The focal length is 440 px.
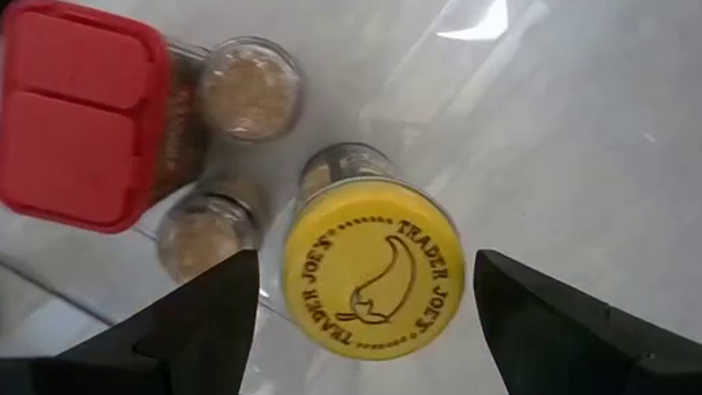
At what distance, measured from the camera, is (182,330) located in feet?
0.211

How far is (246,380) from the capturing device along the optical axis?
0.787 feet

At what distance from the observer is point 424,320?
0.383ft

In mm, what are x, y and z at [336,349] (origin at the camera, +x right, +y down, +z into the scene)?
(-4, 40, 118)

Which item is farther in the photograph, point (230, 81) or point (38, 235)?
point (38, 235)

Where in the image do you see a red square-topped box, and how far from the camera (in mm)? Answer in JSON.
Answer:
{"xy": [75, 108], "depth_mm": 124}

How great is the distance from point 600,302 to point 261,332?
0.616 feet

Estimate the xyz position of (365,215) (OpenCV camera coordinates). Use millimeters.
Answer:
(3, 4, 110)

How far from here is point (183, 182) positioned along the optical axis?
17.2 cm

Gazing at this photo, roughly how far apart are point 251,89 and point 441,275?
8.7 cm

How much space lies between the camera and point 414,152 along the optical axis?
0.712 ft

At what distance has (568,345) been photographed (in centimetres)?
7.2

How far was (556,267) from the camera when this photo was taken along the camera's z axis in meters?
0.235

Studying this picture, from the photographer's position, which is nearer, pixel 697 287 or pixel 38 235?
pixel 38 235

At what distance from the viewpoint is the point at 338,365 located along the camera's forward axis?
241 mm

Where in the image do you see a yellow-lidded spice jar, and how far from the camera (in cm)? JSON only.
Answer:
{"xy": [368, 274], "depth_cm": 11.3}

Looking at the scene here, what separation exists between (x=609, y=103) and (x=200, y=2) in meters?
0.198

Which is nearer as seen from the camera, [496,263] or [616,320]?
[616,320]

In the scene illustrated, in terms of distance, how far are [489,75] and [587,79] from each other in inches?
1.87
